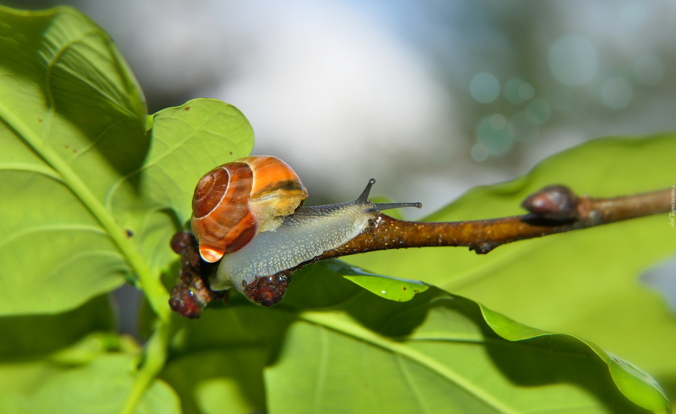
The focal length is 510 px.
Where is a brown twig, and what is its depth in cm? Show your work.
Pixel: (403, 233)
Endpoints: (173, 290), (670, 195)
Apparent size = √((670 − 173)² + (290 − 195)²) = 506 px
Real size ≈ 9.0 cm
Distance = focal length × real size ÷ apparent size = 510 × 9.0 ÷ 506 = 9.1 cm
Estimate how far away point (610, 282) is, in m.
0.139
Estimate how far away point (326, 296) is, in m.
0.112
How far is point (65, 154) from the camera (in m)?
0.106
